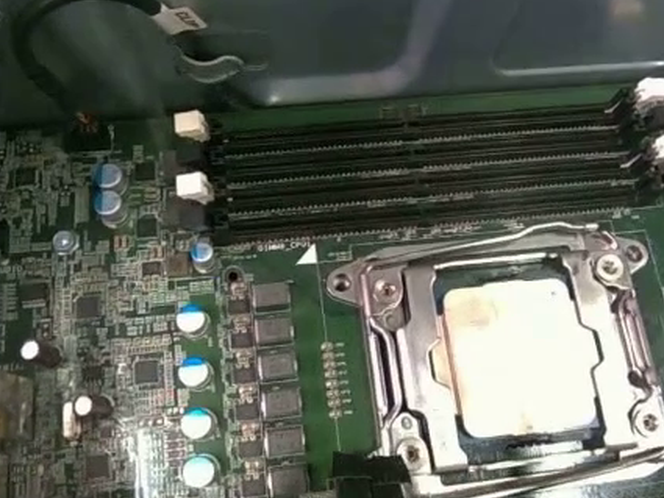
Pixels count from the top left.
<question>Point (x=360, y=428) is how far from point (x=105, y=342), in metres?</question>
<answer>Looks like 0.079 metres.</answer>
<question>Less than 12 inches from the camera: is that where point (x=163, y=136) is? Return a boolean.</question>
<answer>True</answer>
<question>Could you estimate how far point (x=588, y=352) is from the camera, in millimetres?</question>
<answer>I'd estimate 182 millimetres.</answer>
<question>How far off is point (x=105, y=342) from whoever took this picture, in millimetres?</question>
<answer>It's about 182 millimetres away.</answer>
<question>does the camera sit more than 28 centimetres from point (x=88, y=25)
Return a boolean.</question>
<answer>False</answer>
